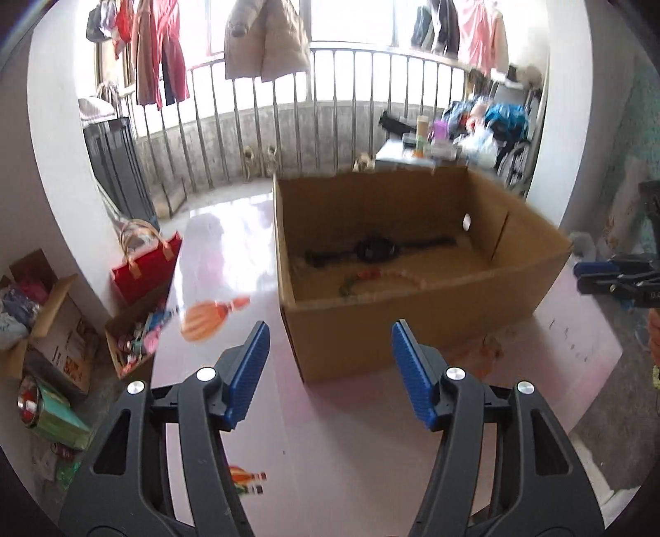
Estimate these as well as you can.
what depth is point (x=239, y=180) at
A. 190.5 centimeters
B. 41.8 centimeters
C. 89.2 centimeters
A
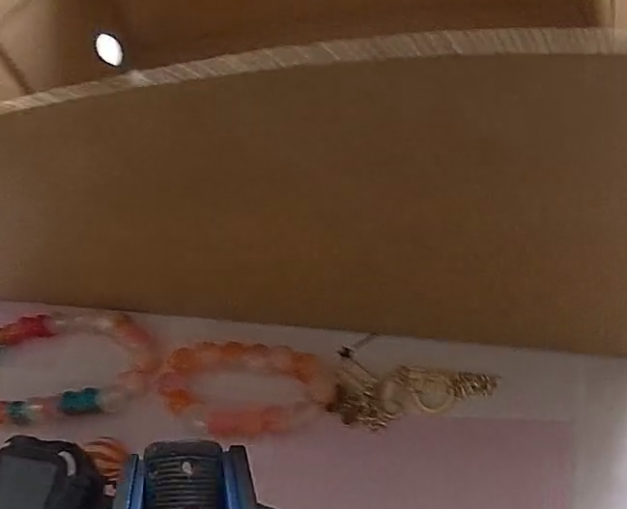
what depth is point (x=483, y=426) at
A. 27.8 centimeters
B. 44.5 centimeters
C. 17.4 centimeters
C
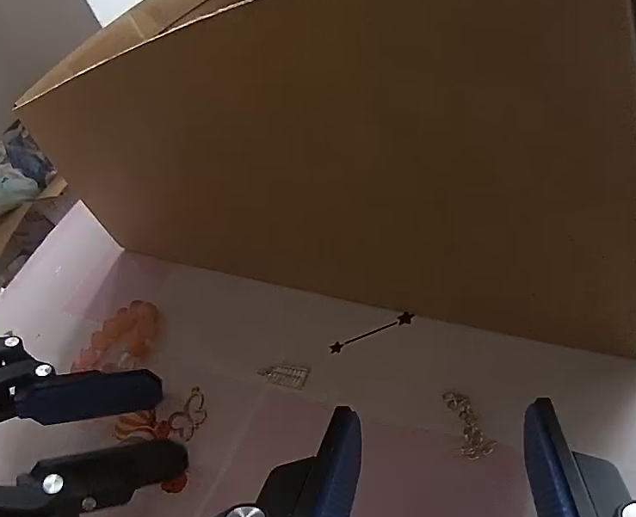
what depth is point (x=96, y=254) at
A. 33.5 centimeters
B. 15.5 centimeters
A
